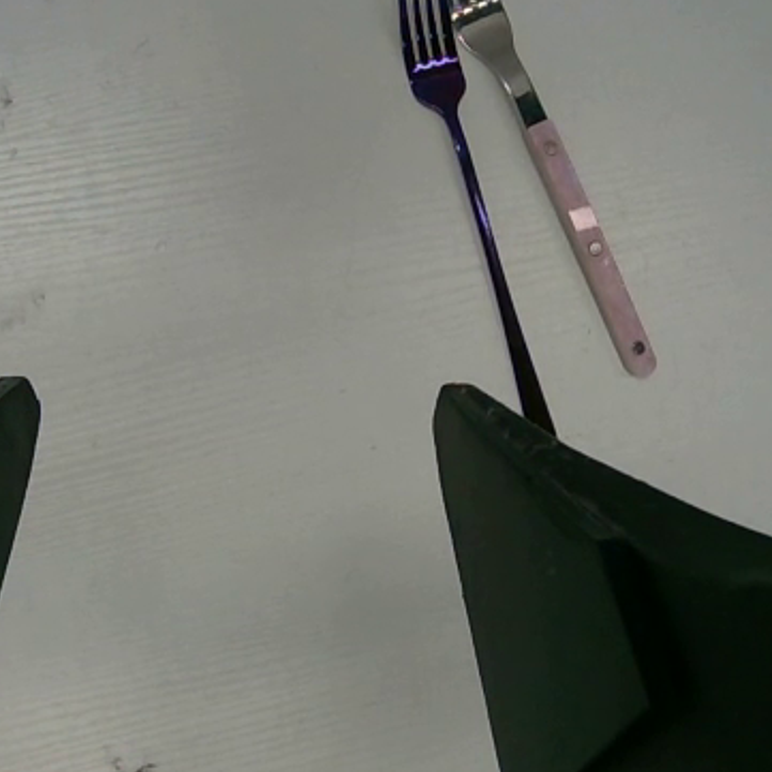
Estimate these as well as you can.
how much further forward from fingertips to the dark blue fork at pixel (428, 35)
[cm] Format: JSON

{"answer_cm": 22.9}

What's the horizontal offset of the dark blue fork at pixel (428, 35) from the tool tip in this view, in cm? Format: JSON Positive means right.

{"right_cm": 7.3}

